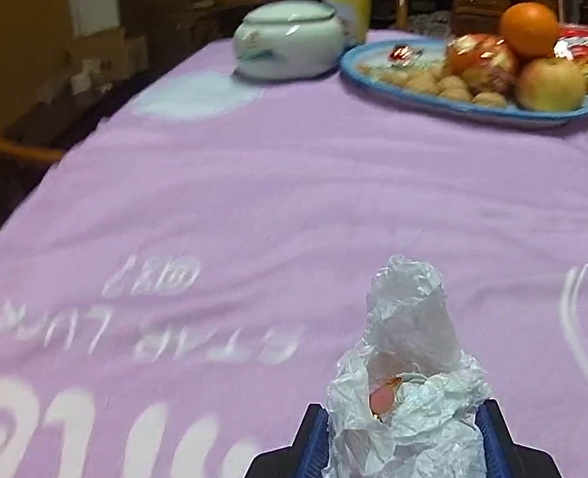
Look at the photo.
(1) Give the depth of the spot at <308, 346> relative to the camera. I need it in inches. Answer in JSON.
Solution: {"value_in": 7.7}
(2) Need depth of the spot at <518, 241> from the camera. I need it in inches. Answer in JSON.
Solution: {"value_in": 9.7}
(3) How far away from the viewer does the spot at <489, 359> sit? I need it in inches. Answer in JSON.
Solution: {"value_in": 7.1}
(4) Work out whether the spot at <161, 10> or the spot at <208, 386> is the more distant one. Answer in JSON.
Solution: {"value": "spot at <161, 10>"}
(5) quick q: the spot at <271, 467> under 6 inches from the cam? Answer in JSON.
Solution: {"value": true}
